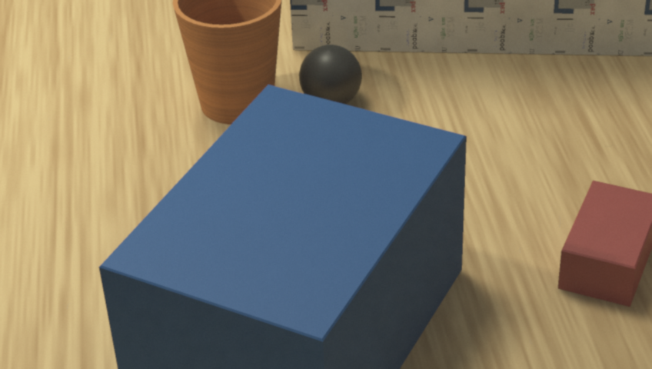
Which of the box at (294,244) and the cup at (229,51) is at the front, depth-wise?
box

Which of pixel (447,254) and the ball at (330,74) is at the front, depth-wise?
pixel (447,254)

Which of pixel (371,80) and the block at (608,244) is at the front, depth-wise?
block at (608,244)

